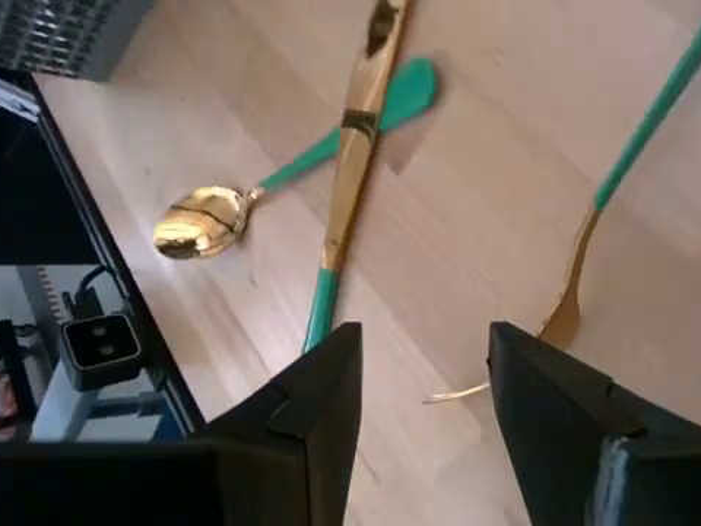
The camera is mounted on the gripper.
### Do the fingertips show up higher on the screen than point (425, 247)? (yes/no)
No.

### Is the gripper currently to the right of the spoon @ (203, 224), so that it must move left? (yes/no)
yes

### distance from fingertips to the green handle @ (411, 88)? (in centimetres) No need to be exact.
Close to 12 centimetres.

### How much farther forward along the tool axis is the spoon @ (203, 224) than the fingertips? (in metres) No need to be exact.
Roughly 0.16 metres.

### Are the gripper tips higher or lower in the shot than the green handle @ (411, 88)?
In the shot, the gripper tips appear lower than the green handle @ (411, 88).

